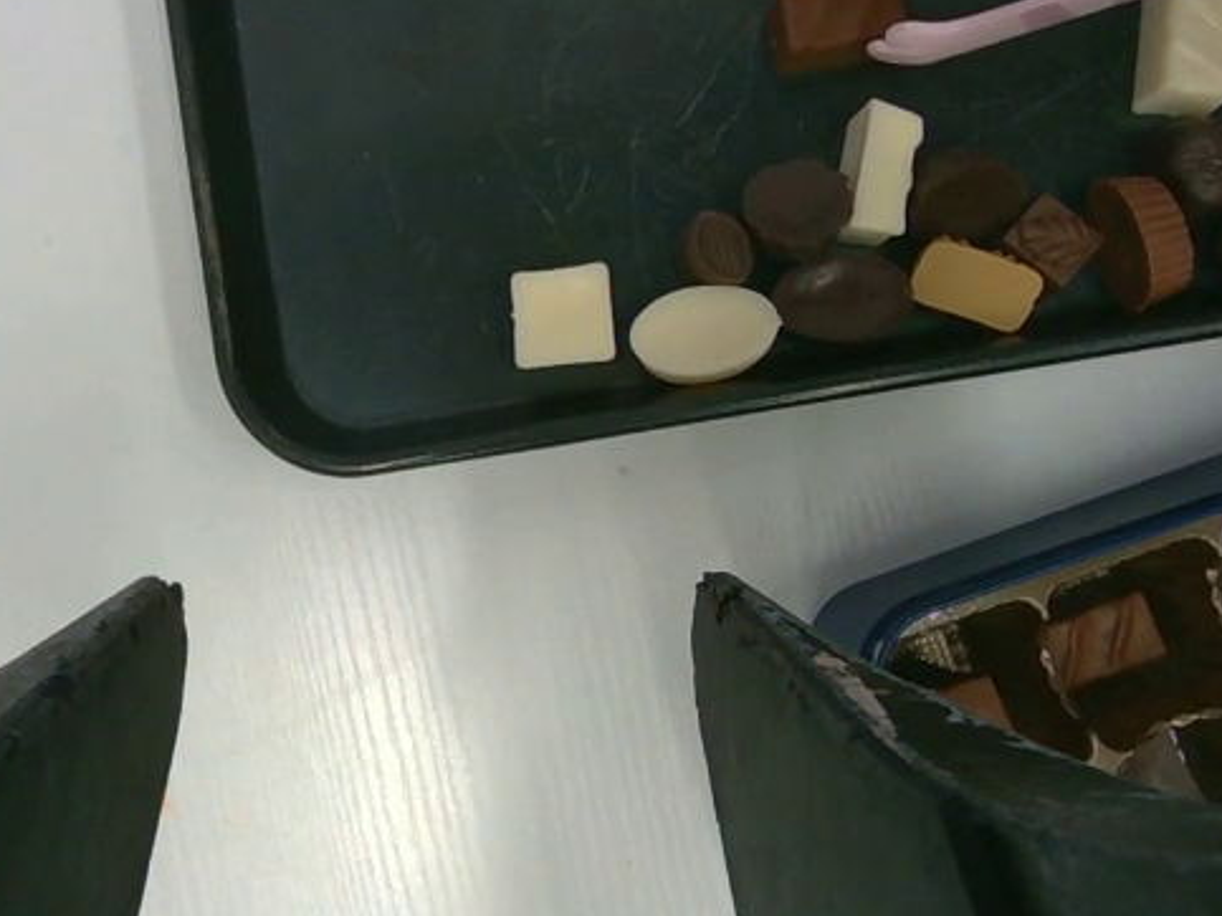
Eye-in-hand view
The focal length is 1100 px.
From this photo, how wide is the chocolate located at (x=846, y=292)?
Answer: 2.4 centimetres.
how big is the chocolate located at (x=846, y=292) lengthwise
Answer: 3.6 centimetres.
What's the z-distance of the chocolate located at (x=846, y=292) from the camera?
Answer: 29.4 centimetres.
